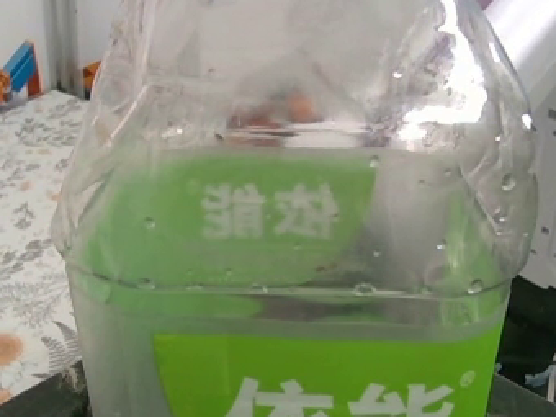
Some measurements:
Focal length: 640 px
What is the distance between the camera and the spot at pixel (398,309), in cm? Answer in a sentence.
It's roughly 7.5 cm from the lens.
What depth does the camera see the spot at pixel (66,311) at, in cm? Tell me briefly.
60.3 cm.
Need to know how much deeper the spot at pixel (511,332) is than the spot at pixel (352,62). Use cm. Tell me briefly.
Just about 48.6 cm.
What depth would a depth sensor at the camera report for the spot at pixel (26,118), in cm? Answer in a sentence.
The camera is 93.0 cm from the spot at pixel (26,118).
